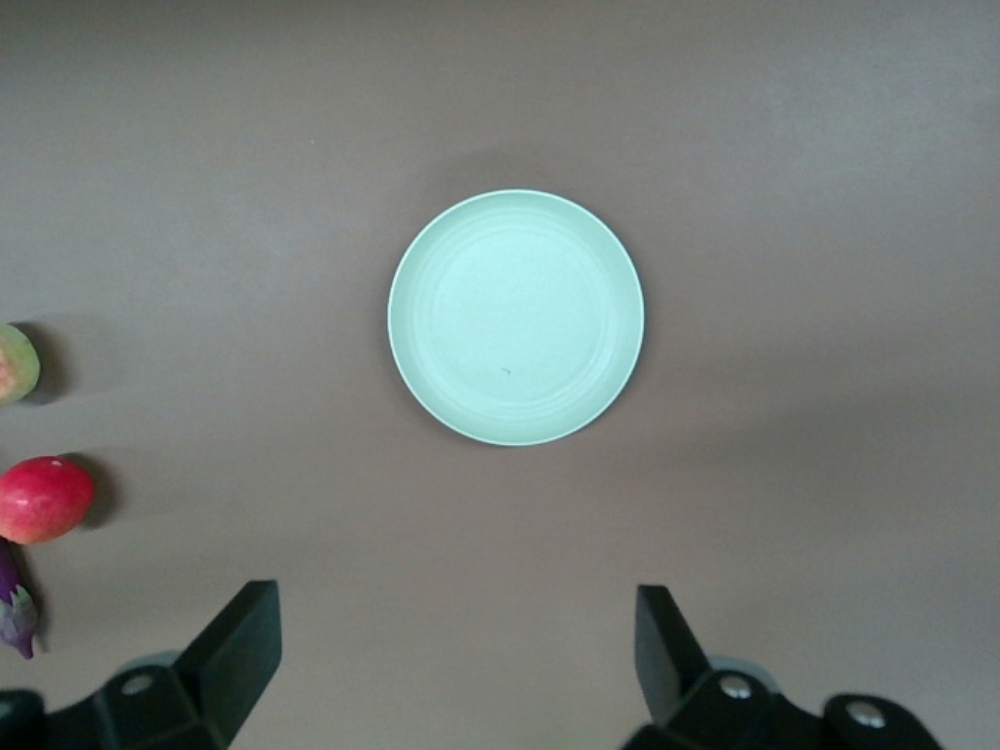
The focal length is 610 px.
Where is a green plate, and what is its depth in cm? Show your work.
Position in the image: (516, 297)
Edge pixels: (388, 317), (642, 317)
Span in the image = 642 - 388 = 254 px
Actual span ≈ 22.4 cm
Depth = focal length * actual span / span in the image = 610 * 22.4 / 254 = 53.8 cm
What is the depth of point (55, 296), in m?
0.56
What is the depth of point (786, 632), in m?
0.60
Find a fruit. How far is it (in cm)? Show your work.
Position in the image: (47, 492)
Edge pixels: (47, 457), (47, 539)
Span in the image = 539 - 457 = 82 px
Actual span ≈ 7.4 cm
Depth = focal length * actual span / span in the image = 610 * 7.4 / 82 = 55.0 cm
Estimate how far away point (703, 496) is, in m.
0.58
